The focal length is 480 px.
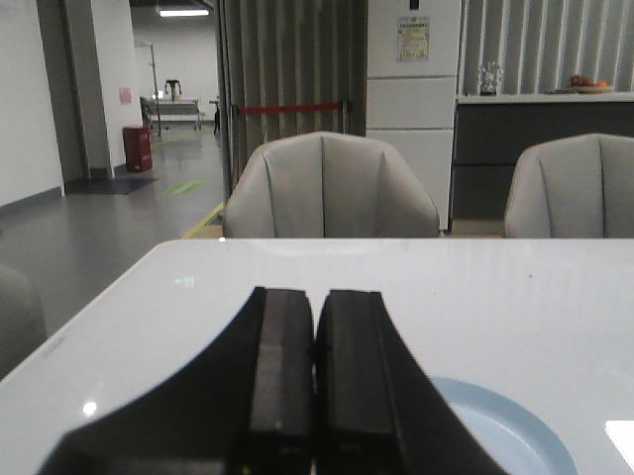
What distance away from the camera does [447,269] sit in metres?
0.757

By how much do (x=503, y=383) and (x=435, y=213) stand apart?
2.089 ft

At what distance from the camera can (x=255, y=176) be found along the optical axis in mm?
1140

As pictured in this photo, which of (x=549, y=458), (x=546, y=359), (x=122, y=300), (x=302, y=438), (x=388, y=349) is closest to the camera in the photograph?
(x=302, y=438)

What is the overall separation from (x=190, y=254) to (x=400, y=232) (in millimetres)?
489

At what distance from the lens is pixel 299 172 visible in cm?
117.5

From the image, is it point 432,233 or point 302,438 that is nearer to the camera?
point 302,438

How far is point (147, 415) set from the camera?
69 mm

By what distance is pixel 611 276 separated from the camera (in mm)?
723

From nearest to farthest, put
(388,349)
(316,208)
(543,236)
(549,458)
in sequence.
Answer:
(388,349), (549,458), (543,236), (316,208)

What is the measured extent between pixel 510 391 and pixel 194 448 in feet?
1.502

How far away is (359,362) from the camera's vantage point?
0.087 meters

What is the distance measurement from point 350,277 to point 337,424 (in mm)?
667

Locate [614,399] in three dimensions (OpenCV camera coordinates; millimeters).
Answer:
(267, 165, 440)

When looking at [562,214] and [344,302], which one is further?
[562,214]

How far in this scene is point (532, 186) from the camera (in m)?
1.031

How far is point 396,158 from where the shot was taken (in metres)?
1.169

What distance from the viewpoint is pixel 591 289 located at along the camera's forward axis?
0.676 m

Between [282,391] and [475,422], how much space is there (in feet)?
1.291

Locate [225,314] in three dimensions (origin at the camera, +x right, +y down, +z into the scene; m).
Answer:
(-0.118, 0.126, 0.622)

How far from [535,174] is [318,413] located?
3.545ft

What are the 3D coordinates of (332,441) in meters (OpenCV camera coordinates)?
(0.002, 0.033, 0.071)

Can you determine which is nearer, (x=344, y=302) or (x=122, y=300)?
(x=344, y=302)
